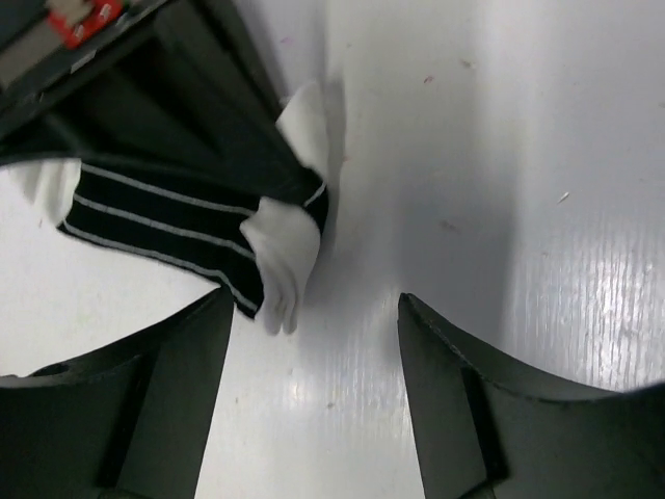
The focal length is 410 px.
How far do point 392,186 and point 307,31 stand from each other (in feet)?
0.25

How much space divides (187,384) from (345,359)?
8.5 cm

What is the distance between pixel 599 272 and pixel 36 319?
30.6cm

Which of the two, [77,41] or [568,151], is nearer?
[77,41]

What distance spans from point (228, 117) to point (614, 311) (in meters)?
0.14

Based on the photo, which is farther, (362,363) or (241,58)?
(362,363)

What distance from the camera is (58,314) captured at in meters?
0.25

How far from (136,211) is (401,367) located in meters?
0.15

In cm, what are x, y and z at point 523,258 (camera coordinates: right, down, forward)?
(6.9, 0.2, 14.5)

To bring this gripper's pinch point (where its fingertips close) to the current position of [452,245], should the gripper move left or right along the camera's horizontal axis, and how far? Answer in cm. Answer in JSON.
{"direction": "right", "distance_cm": 5.2}

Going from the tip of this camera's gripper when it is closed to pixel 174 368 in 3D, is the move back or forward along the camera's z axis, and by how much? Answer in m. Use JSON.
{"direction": "back", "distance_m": 0.054}

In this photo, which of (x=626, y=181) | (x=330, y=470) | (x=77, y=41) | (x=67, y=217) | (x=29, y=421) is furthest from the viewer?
(x=67, y=217)

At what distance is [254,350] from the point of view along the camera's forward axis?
194 millimetres

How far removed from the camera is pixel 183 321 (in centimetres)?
10.8

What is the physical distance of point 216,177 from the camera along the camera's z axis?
0.508 ft

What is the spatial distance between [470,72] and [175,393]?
141mm

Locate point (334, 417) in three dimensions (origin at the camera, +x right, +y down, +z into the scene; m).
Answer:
(0.001, 0.074, 0.181)

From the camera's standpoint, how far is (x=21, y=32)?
101mm

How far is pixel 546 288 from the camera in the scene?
14.4 cm

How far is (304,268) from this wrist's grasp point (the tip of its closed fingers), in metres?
0.02

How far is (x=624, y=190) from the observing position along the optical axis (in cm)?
13.2

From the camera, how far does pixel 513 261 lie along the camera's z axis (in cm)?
14.7

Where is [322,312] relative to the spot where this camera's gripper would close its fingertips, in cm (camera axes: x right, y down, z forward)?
(0.2, 0.9, 2.9)

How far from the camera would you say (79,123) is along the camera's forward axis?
0.14m

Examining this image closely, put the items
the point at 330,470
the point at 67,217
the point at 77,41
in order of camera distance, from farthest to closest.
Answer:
1. the point at 67,217
2. the point at 330,470
3. the point at 77,41

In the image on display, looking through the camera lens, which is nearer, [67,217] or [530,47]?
[530,47]

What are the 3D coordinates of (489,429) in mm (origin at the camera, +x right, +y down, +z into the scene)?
(25, 28, 64)
